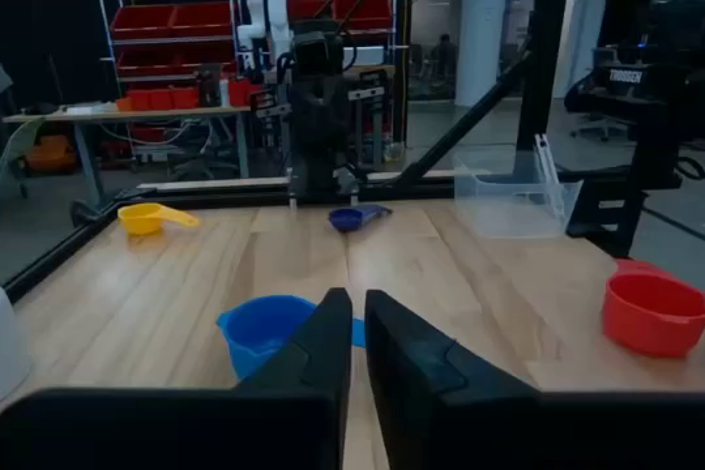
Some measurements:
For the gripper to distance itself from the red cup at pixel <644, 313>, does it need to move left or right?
Left
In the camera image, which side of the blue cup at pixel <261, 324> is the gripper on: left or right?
Right
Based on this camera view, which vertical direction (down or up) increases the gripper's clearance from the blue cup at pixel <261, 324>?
Up
